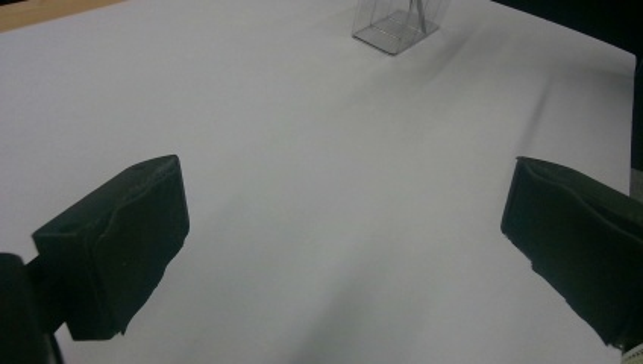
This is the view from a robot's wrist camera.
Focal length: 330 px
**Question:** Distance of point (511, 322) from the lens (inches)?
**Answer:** 6.8

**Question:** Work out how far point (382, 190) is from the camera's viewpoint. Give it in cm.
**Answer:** 22.4

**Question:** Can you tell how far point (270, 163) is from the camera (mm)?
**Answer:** 227

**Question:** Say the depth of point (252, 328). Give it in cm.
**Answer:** 15.5

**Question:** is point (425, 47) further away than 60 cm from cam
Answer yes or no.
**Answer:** no

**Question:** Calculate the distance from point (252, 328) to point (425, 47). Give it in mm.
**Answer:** 355

